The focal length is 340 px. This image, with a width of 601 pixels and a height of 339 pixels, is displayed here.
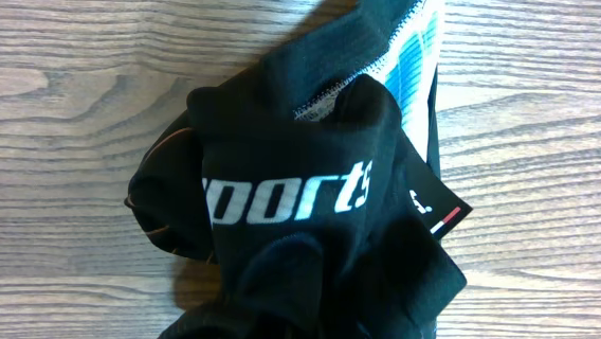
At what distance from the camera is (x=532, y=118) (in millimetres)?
201

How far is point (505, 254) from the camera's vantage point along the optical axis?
9.03 inches

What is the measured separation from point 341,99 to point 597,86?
162mm

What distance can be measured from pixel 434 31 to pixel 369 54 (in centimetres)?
4.3

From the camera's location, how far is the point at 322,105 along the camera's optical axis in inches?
6.36

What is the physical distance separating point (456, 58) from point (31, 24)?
220mm

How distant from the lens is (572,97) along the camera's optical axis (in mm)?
199

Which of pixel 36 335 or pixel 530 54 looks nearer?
pixel 530 54

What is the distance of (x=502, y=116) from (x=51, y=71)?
24.9 cm

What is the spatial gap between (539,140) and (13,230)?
31.7 centimetres

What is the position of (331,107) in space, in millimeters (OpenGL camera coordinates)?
(15, 29, -161)

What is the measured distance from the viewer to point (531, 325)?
0.25 metres

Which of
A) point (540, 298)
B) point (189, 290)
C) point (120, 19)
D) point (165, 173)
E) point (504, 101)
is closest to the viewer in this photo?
point (165, 173)

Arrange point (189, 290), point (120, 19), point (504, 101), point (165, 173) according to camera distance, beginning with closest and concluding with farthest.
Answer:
point (165, 173), point (120, 19), point (504, 101), point (189, 290)

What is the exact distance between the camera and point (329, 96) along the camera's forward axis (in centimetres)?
16.1

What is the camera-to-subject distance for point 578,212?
0.732ft

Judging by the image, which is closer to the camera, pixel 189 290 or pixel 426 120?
pixel 426 120

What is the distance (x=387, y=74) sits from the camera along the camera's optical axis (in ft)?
0.56

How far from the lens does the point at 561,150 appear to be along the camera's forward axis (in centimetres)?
20.9

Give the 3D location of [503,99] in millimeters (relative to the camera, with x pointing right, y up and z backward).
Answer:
(118, 41, -197)

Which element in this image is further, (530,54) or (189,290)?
(189,290)

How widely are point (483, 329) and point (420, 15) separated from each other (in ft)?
0.73

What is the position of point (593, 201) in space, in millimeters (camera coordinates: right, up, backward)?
(193, -21, -221)
